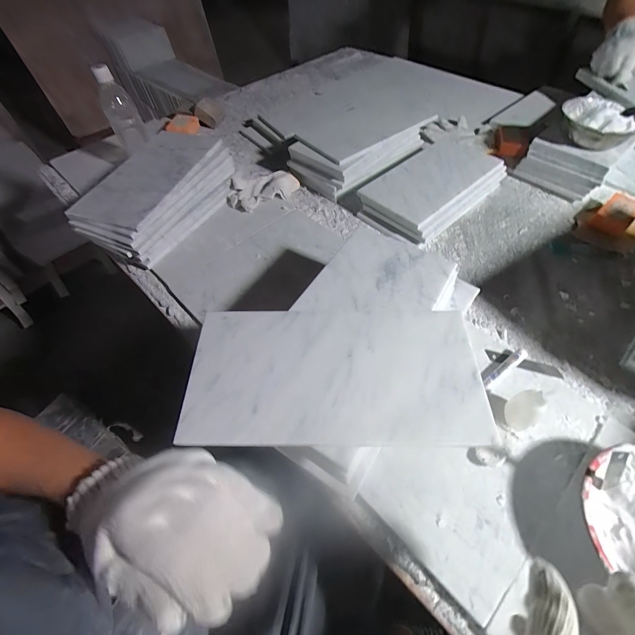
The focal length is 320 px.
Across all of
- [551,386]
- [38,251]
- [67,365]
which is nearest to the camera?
[551,386]

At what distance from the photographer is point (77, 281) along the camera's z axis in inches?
60.76

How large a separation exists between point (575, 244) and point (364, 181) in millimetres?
441

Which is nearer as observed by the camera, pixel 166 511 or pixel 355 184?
pixel 166 511

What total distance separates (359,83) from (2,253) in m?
1.631

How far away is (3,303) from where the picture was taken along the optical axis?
1420 mm

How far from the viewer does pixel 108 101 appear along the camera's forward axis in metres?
0.689

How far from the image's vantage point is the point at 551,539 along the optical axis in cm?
34.7

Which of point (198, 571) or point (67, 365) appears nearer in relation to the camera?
point (198, 571)

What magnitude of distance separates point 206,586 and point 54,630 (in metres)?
0.091

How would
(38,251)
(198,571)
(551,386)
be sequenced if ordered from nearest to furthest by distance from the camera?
1. (198,571)
2. (551,386)
3. (38,251)

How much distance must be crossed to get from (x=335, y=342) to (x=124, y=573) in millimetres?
251

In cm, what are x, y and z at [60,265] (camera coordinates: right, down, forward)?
(-120.5, -24.2, 151.0)

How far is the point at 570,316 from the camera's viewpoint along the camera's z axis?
528 millimetres

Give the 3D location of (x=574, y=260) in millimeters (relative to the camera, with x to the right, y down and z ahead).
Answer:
(473, -106, 594)

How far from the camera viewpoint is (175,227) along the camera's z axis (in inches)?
24.81

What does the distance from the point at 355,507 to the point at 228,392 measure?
0.207m

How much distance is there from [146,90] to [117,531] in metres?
2.754

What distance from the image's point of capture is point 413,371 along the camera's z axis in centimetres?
33.9

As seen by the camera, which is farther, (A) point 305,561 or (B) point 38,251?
(B) point 38,251

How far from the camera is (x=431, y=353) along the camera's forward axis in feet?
1.151

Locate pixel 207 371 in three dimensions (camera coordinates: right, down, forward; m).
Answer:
(-0.118, 0.058, 0.347)

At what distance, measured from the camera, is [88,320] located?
63.21 inches
